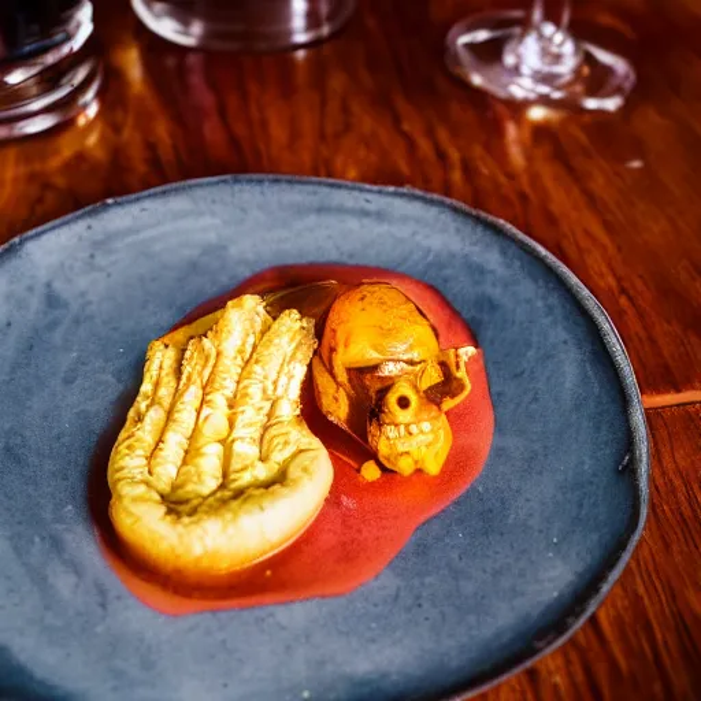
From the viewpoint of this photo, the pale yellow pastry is 48.4 cm away.
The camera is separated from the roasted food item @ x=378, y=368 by 49.2 cm.
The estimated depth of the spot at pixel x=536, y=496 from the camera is 47.5 cm.
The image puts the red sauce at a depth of 47.9 cm.
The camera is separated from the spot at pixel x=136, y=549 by 45.2 cm.
